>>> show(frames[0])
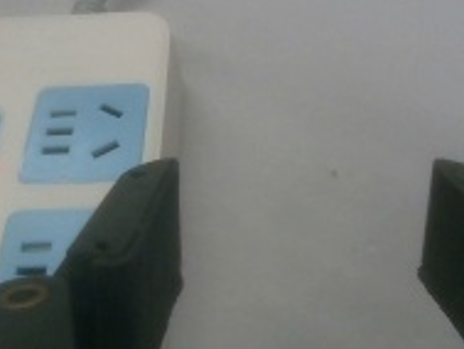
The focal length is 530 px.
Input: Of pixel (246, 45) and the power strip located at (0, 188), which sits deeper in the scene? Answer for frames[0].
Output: pixel (246, 45)
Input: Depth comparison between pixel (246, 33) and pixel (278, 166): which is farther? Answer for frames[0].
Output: pixel (246, 33)
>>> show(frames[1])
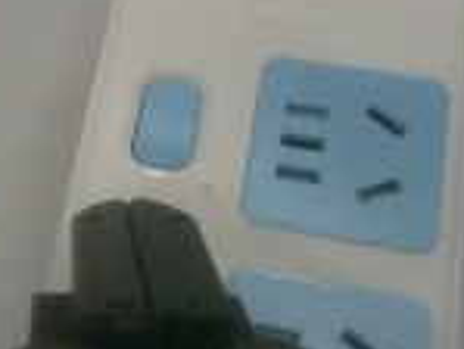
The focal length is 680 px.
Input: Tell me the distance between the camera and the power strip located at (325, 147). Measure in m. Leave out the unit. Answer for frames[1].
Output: 0.13
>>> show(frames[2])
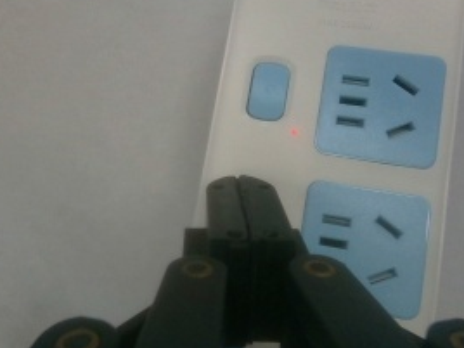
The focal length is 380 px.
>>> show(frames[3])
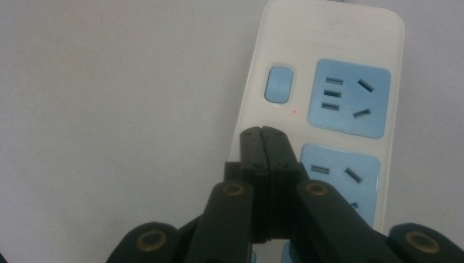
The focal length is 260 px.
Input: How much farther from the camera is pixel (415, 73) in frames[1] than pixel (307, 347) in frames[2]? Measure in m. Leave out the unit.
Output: 0.08
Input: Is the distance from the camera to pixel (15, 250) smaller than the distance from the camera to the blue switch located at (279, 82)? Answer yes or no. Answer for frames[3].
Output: no
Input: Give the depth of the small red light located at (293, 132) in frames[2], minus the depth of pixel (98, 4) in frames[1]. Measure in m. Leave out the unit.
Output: -0.06
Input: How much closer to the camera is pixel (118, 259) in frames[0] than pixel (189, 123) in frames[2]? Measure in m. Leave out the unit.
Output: 0.07
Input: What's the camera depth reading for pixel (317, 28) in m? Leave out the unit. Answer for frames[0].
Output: 0.21
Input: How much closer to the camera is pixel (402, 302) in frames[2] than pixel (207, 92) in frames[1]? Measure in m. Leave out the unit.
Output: 0.03
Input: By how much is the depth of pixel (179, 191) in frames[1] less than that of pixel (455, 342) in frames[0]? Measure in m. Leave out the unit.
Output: 0.02
